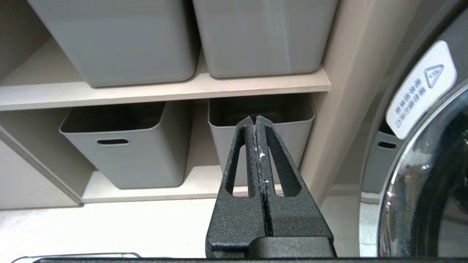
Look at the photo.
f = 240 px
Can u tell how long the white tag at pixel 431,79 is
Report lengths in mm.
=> Approximately 90 mm.
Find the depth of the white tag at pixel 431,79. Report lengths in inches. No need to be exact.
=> The white tag at pixel 431,79 sits about 8 in away.
